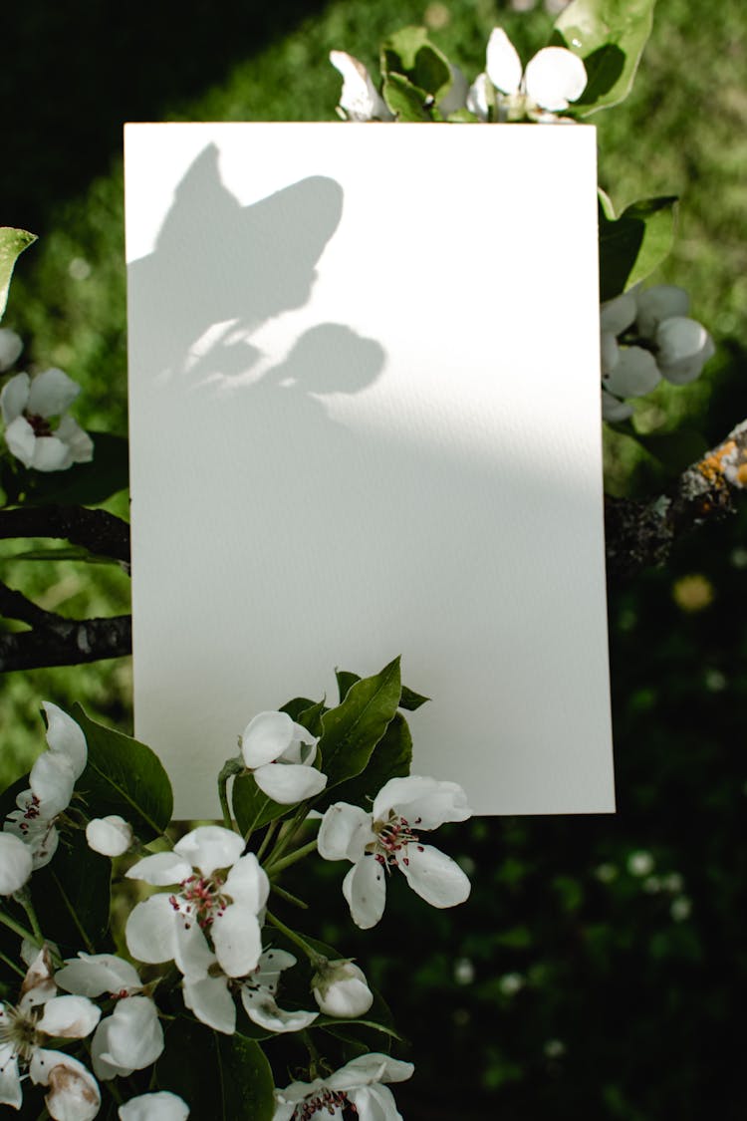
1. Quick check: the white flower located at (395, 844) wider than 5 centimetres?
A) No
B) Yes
A) No
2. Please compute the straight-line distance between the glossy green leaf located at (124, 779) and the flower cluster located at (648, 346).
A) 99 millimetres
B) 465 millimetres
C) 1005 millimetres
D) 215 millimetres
D) 215 millimetres
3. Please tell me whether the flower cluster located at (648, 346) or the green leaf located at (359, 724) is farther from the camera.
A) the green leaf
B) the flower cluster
B) the flower cluster
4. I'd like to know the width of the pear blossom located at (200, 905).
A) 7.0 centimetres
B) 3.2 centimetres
B) 3.2 centimetres
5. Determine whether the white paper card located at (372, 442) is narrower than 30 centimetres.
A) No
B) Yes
B) Yes
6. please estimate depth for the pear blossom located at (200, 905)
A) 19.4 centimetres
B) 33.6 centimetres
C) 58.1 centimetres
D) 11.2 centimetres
B) 33.6 centimetres
